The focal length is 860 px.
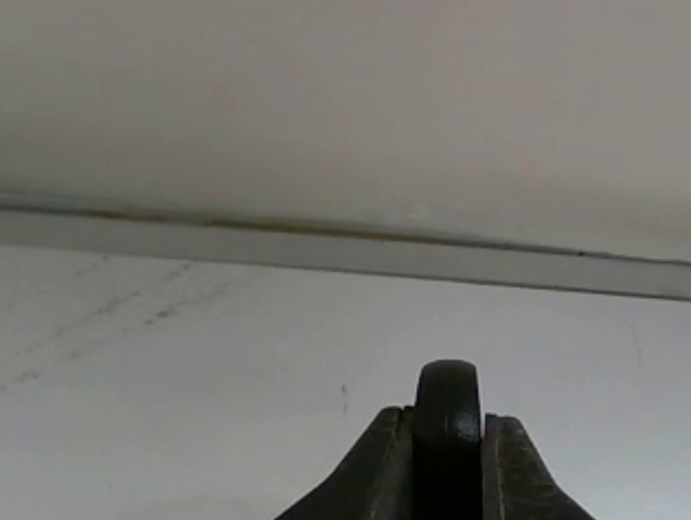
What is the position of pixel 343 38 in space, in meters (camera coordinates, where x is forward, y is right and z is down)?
(0.344, 0.000, -0.085)

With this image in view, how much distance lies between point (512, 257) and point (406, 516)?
355 mm

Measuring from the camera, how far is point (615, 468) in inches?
15.25

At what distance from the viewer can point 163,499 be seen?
395 mm

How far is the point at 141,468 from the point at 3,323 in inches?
4.03

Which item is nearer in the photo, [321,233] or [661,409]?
[661,409]

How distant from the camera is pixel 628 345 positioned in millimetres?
417

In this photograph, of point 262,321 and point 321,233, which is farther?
point 321,233

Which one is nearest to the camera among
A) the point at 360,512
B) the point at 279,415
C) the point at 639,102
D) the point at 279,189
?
the point at 360,512

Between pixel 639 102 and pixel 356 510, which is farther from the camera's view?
pixel 639 102

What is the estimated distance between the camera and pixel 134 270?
0.452 metres

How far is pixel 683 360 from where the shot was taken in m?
0.412

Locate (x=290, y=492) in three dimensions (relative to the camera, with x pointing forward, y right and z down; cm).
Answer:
(39.3, -2.5, 10.6)

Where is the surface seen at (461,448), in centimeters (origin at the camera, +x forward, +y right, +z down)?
(12.3, 1.7, 2.7)

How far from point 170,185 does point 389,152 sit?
0.399 ft

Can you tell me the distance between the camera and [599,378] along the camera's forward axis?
0.409 m

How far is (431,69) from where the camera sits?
1.154 feet

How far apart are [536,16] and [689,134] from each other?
0.309ft

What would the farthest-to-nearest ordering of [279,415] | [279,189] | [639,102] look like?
[279,189] > [279,415] > [639,102]

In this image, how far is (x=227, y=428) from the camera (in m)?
0.409

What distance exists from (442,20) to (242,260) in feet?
0.594

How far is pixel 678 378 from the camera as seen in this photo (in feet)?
1.336

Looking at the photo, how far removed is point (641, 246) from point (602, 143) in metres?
0.092
